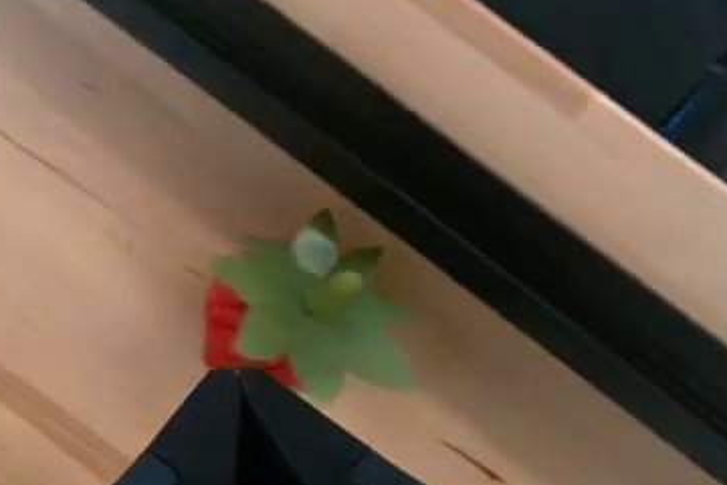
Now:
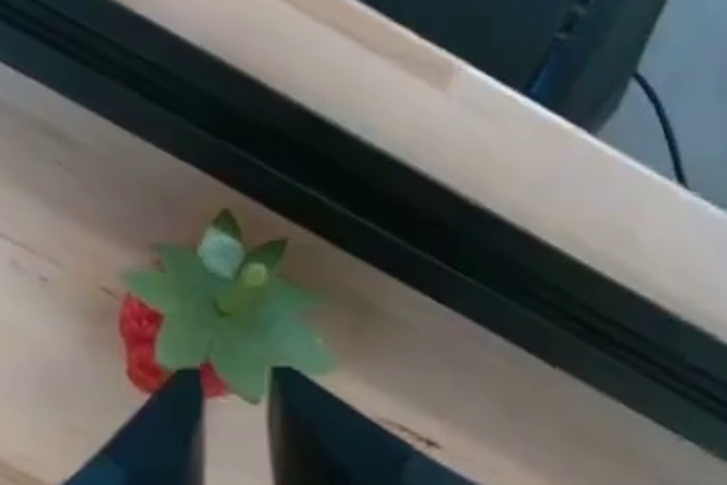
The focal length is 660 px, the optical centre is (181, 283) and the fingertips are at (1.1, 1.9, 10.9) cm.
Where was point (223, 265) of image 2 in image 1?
[315, 265]
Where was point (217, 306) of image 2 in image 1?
[303, 304]
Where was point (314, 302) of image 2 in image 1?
[399, 313]
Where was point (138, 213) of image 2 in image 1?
[236, 200]
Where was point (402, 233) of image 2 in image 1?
[501, 258]
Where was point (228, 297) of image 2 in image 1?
[317, 298]
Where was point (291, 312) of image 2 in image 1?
[376, 320]
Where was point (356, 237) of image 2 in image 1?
[448, 253]
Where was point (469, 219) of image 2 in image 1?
[572, 254]
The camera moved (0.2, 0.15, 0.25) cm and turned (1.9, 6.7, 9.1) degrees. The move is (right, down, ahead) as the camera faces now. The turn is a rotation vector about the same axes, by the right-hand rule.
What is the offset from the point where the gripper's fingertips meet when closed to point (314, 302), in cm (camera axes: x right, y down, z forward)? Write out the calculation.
In image 1: (399, 313)
Lens distortion: small
Corrected for the turn = (399, 313) rotated by (-1.9, -6.7, -9.1) degrees = (320, 306)
Disparity in x = 320 - 314 = 6 px, too small to triangulate
Depth by eye ≈ 13.5 cm
Right of the camera = (x - centre x) × depth / focal length = (314 - 181) × 13.5 / 660 = 2.7 cm
Down from the camera = (y - centre y) × depth / focal length = (302 - 283) × 13.5 / 660 = 0.4 cm
From the fingertips = (right, down, depth) - fingertips = (2.7, 0.4, 13.5) - (1.1, 1.9, 10.9) = (1.6, -1.5, 2.6) cm
Would closing now pinch that exact spot? no
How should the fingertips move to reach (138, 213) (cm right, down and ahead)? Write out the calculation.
In image 1: (236, 200)
Lens distortion: small
Corrected for the turn = (236, 200) rotated by (-1.9, -6.7, -9.1) degrees = (147, 221)
Disparity in x = 147 - 138 = 9 px, too small to triangulate
Depth by eye ≈ 14.7 cm
Right of the camera = (x - centre x) × depth / focal length = (138 - 181) × 14.7 / 660 = -1.0 cm
Down from the camera = (y - centre y) × depth / focal length = (213 - 283) × 14.7 / 660 = -1.6 cm
From the fingertips = (right, down, depth) - fingertips = (-1.0, -1.6, 14.7) - (1.1, 1.9, 10.9) = (-2.1, -3.5, 3.8) cm
Would closing now pinch that exact spot? no
